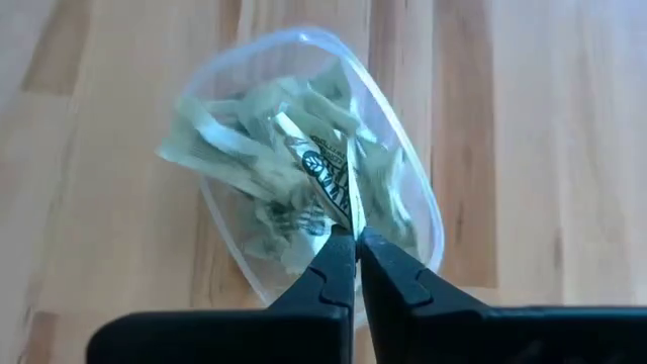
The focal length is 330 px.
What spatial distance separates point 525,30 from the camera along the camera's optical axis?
9.13 inches

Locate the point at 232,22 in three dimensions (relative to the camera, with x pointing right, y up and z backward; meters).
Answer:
(-0.063, 0.106, -0.214)

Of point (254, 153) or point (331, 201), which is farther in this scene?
point (254, 153)

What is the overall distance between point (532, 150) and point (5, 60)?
0.337m

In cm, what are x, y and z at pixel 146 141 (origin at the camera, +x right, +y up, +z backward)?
(-11.0, 2.6, -19.6)

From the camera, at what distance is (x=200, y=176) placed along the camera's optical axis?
0.638 ft

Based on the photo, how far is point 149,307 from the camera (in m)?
0.181

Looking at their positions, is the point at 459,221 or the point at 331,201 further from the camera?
the point at 459,221

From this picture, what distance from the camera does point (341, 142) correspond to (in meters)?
0.141

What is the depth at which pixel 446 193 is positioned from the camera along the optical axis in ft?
0.676

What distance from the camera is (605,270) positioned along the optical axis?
206mm

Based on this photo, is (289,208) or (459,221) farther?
(459,221)

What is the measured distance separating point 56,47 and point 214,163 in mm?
148

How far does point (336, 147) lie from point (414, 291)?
85 mm

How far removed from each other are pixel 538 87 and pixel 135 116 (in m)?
0.266

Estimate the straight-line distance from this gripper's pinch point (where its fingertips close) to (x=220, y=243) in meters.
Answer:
0.110

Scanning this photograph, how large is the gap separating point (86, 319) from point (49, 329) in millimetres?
19

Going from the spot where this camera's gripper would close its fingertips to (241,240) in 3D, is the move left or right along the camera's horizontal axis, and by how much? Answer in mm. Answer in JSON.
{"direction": "left", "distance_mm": 60}

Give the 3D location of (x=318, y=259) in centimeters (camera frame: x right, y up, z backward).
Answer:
(-0.2, -1.9, -8.0)

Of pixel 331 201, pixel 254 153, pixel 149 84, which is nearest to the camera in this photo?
pixel 331 201

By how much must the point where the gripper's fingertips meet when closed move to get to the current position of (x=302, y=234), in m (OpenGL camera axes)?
(-0.022, -0.004, -0.037)

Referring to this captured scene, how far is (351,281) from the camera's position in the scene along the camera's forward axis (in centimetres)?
6.9

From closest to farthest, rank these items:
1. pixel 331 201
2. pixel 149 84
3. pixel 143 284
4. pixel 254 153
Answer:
pixel 331 201 < pixel 254 153 < pixel 143 284 < pixel 149 84

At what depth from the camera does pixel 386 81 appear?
8.50 inches

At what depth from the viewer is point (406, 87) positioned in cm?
21.6

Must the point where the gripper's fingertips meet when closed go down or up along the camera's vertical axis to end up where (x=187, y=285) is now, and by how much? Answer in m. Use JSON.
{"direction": "down", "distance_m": 0.039}

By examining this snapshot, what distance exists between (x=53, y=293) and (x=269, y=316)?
0.208 m
